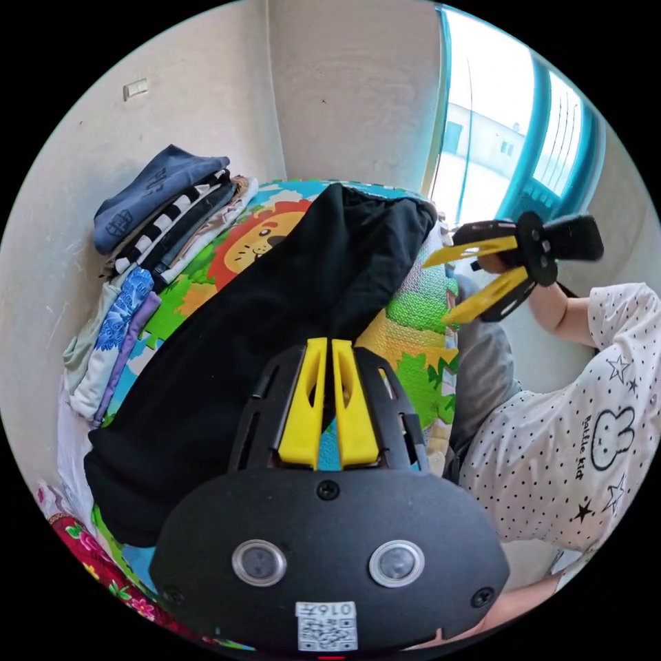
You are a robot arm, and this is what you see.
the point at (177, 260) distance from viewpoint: 35 cm.
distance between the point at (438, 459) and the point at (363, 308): 22 cm.
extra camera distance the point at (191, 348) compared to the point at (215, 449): 6 cm.
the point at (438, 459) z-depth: 18 cm.
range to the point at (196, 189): 29 cm.
